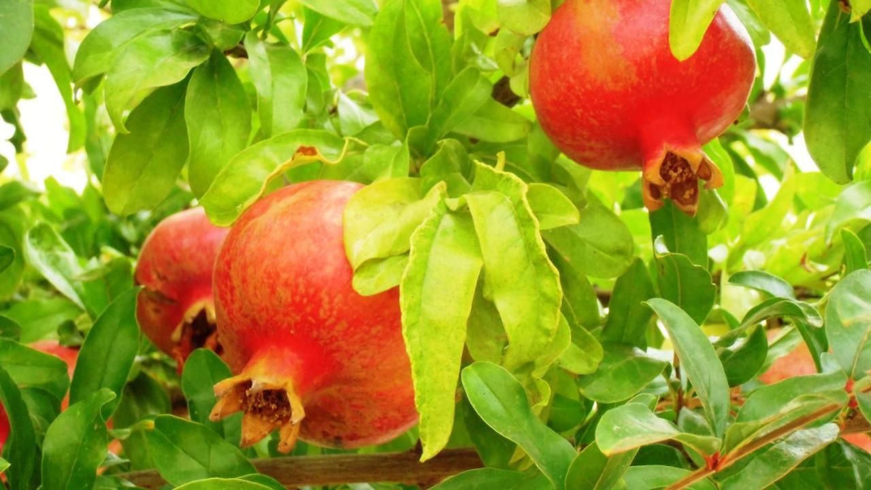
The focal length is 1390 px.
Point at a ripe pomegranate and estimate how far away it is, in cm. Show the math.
Location: (307, 329)
Edges: (268, 196), (341, 445)
Size in pixels = √((341 − 268)² + (445 − 196)²) = 259 px
Physical size ≈ 8.3 cm
Depth = focal length × physical size ÷ size in pixels = 1390 × 8.3 ÷ 259 = 44.5 cm
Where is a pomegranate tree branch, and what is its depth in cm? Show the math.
Location: (349, 467)
Edges: (120, 475), (482, 465)
Size in pixels = √((482 − 120)² + (475 − 465)²) = 362 px
Physical size ≈ 13.1 cm
Depth = focal length × physical size ÷ size in pixels = 1390 × 13.1 ÷ 362 = 50.3 cm
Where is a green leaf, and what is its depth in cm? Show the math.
Location: (438, 317)
Edges: (428, 459), (444, 205)
Size in pixels = √((444 − 428)² + (459 − 205)²) = 255 px
Physical size ≈ 7.5 cm
Depth = focal length × physical size ÷ size in pixels = 1390 × 7.5 ÷ 255 = 40.9 cm
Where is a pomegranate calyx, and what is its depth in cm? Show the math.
Location: (261, 405)
Edges: (220, 381), (299, 429)
Size in pixels = √((299 − 220)² + (429 − 381)²) = 92 px
Physical size ≈ 3.0 cm
Depth = focal length × physical size ÷ size in pixels = 1390 × 3.0 ÷ 92 = 45.3 cm
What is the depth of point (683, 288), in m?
0.493
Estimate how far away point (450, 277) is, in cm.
41.8
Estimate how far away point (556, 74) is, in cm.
46.3
